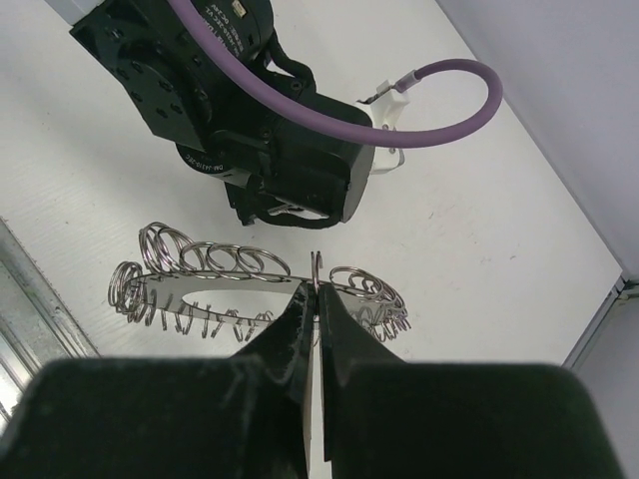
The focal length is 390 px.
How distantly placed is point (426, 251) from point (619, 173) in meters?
0.370

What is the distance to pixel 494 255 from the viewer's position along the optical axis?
55.6 cm

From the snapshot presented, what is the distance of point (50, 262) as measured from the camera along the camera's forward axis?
35.3 centimetres

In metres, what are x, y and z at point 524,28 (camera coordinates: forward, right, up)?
(0.595, 0.316, 0.331)

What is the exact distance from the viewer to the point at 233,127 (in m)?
0.206

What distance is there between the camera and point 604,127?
0.591m

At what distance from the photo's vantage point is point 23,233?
35.1 centimetres

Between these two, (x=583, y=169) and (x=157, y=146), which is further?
(x=583, y=169)

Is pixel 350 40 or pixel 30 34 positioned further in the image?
pixel 350 40

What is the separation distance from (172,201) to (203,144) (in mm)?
220

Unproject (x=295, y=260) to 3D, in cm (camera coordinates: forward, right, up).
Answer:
(44.2, -2.9, -2.1)

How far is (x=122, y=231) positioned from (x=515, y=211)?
0.541 meters

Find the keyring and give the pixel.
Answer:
[221,280]

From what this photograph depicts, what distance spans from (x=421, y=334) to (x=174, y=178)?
34.2cm

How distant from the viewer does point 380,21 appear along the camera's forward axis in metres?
0.586

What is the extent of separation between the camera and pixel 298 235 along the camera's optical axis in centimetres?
45.1

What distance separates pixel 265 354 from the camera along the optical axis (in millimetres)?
79

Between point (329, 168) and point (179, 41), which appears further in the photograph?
point (329, 168)
